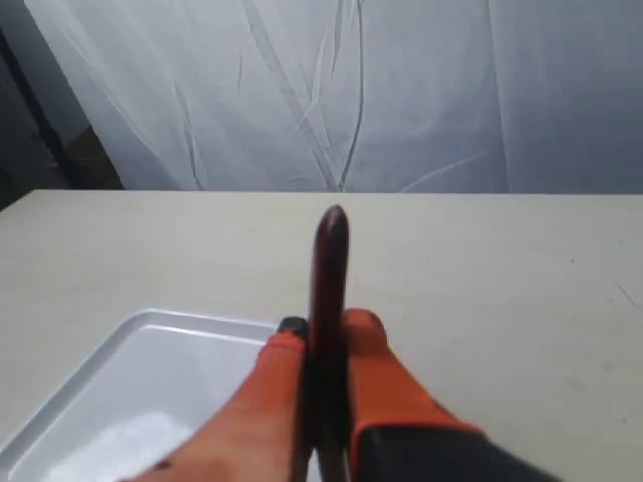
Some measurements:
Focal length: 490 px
**Depth of the tray at <122, 403> from the viewer? Round it.**
40 centimetres

**distance camera the surface at <255, 424>
Round it.**
7 centimetres

**Depth of the surface at <200, 337> from the viewer? Round it.**
44 centimetres

**If I drew a straight line from the surface at <200, 337> to the tray at <122, 403>, how long would it be? Round it.**
8 centimetres

